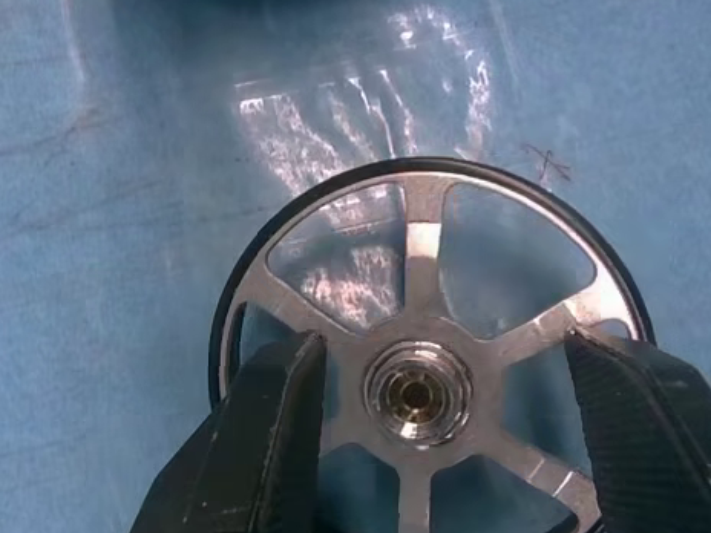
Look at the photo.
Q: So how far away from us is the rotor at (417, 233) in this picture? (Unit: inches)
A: 5
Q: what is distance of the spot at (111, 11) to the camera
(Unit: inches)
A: 6
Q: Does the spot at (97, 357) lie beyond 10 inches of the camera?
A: Nope
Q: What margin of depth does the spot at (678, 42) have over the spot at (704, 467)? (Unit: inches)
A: 3
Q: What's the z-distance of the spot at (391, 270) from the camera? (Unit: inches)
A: 5
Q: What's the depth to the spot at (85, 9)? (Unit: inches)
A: 6
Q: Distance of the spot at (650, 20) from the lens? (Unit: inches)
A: 6
